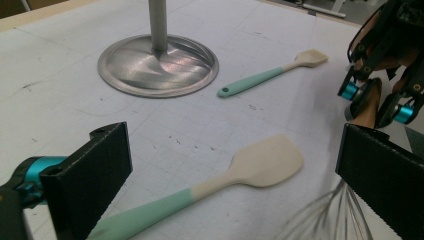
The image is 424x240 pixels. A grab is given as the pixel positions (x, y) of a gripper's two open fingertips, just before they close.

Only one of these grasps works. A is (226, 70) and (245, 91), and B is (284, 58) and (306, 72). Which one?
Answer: B

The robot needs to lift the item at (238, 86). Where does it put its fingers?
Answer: [[278, 59], [301, 77]]

